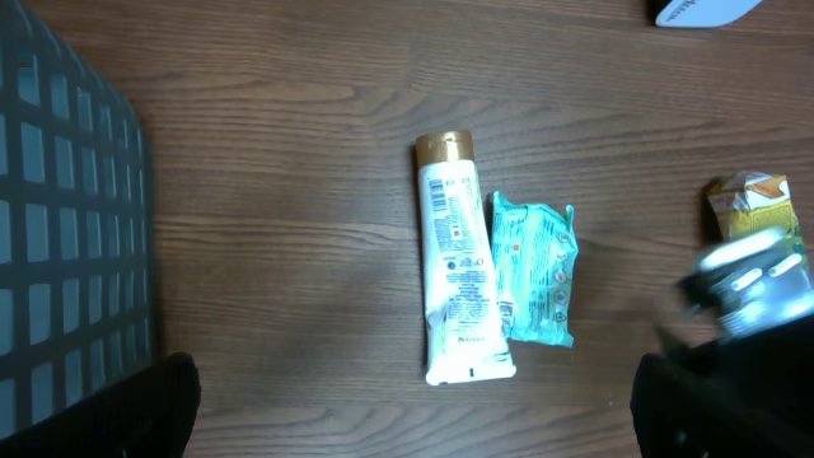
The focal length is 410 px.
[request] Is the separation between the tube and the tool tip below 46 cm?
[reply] yes
